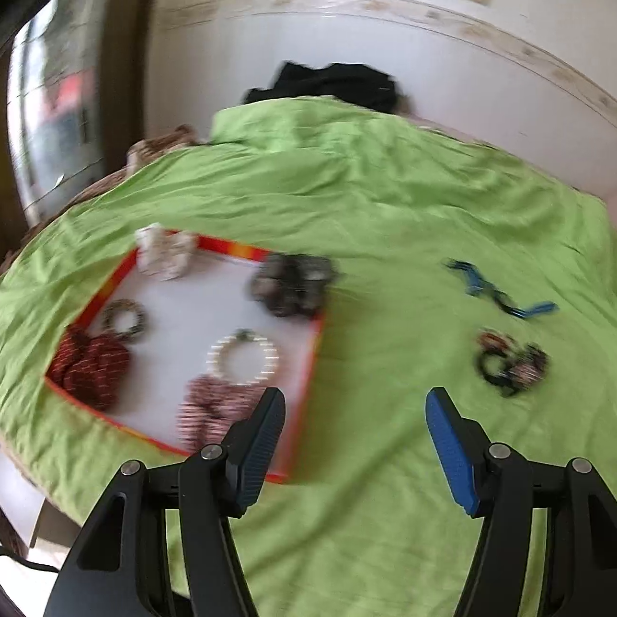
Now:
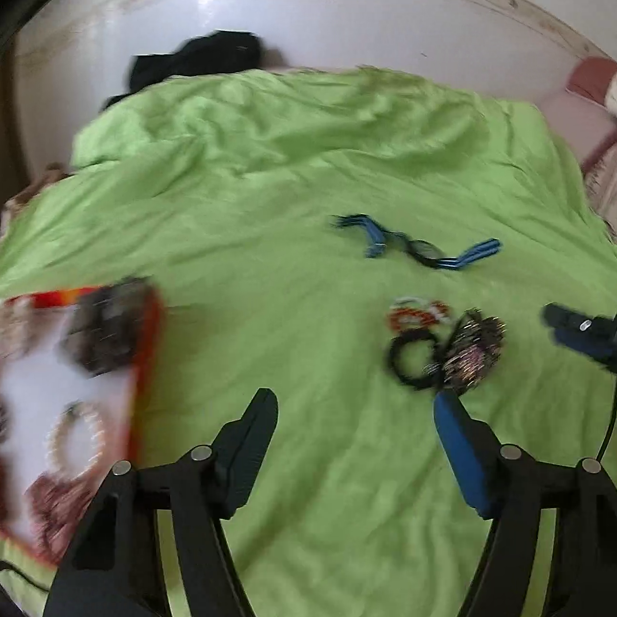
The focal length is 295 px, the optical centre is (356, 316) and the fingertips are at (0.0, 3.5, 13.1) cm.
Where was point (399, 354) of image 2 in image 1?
[484, 360]
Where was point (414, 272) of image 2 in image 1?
[496, 313]
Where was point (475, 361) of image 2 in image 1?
[529, 373]
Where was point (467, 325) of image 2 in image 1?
[526, 352]
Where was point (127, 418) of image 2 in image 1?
[309, 352]
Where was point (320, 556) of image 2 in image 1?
[428, 470]
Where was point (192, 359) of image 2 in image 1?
[351, 327]
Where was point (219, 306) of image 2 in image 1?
[369, 297]
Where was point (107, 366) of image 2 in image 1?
[286, 312]
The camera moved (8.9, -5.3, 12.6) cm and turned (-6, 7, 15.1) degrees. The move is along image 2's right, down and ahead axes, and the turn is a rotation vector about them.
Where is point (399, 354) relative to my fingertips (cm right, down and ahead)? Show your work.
Same point in image 1: (484, 360)
Lens distortion: small
Corrected for the turn = (484, 360) rotated by (6, -7, -15.1) degrees = (446, 299)
Parallax in y = 299 − 354 = -55 px
Pixels from centre = 299 − 316 = -17 px
Depth = (focal length × move down − pixels from centre × move ahead) ÷ parallax = (295 × (-5.3) − (-17) × 12.6) ÷ (-55) = (-1563.5 − (-214.2)) ÷ (-55) = -1349.3 ÷ (-55) = 24.5 cm
Right of the camera = (x − centre x) × depth ÷ focal length = (399 − 356) × 24.5 ÷ 295 = 3.6 cm
Down from the camera = (y − centre y) × depth ÷ focal length = (354 − 316) × 24.5 ÷ 295 = 3.2 cm
From the fingertips = (right, down, depth) − fingertips = (3.6, 3.2, 24.5) − (0.0, 3.5, 13.1) = (3.6, -0.3, 11.4) cm
Would the fingertips close on that exact spot? no
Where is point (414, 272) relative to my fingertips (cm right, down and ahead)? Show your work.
Same point in image 1: (496, 313)
Lens distortion: too large to triangulate
Estimated depth ≈ 32.2 cm
Right of the camera ≈ 6.5 cm
Down from the camera ≈ -4.9 cm
From the fingertips = (right, down, depth) − fingertips = (6.5, -4.9, 32.2) − (0.0, 3.5, 13.1) = (6.5, -8.4, 19.1) cm
Would the fingertips close on that exact spot? no
